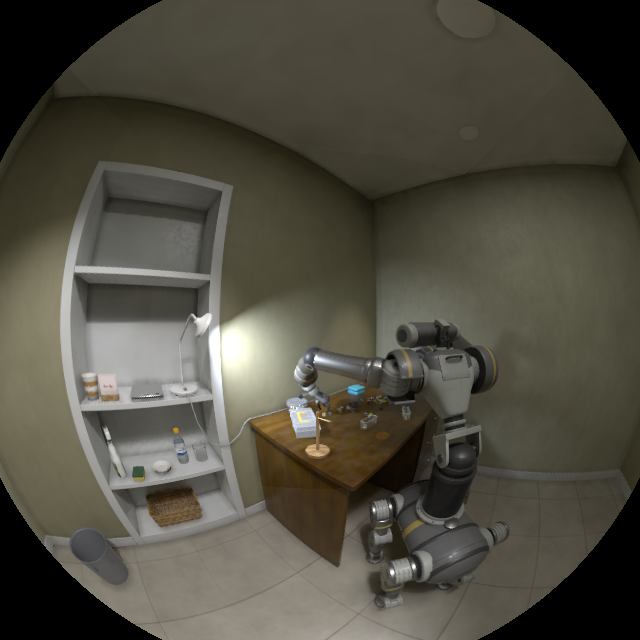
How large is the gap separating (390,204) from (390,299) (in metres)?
0.946

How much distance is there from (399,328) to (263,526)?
1.414 metres

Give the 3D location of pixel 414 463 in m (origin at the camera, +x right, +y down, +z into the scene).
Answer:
(0.628, 0.954, 1.111)

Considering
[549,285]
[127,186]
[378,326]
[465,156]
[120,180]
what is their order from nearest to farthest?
[120,180], [127,186], [549,285], [465,156], [378,326]

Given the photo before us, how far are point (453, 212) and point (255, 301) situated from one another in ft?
5.505

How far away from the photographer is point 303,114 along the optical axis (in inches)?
34.98

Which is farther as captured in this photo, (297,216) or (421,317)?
(421,317)

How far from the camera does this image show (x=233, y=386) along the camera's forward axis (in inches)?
39.15

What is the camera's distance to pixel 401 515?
554 millimetres

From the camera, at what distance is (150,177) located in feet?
2.095

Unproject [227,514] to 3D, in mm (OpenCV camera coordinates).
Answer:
(-574, 1207, 855)

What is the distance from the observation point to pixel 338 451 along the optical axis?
2.506 feet

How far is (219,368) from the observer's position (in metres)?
0.936

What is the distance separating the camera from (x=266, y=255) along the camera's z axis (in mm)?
1139

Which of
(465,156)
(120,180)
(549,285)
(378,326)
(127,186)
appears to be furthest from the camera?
(378,326)

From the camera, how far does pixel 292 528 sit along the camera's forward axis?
82.1 centimetres

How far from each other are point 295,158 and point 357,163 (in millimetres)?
502

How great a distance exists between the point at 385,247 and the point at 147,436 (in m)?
2.346

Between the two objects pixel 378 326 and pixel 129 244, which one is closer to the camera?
pixel 129 244

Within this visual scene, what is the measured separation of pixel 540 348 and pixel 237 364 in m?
1.971

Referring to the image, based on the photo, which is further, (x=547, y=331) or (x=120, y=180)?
(x=547, y=331)

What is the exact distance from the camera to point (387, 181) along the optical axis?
1600 millimetres

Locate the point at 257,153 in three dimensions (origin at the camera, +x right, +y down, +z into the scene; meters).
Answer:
(-0.399, -1.063, 1.045)
